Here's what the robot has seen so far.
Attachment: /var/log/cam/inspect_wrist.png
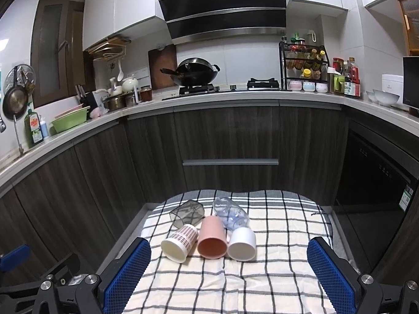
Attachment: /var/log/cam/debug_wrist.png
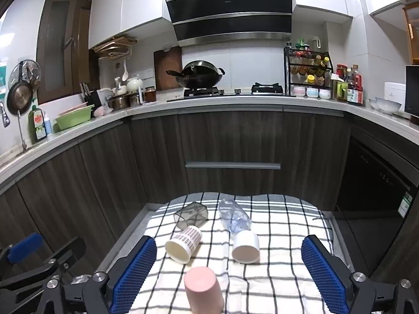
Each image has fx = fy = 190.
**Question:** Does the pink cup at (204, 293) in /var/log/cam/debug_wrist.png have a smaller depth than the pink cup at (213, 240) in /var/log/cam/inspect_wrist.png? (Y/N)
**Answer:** Y.

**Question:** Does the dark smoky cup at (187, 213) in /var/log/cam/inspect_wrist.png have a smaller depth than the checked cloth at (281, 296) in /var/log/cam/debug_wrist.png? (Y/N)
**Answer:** N.

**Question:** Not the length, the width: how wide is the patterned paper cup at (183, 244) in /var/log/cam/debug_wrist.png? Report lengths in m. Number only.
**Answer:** 0.063

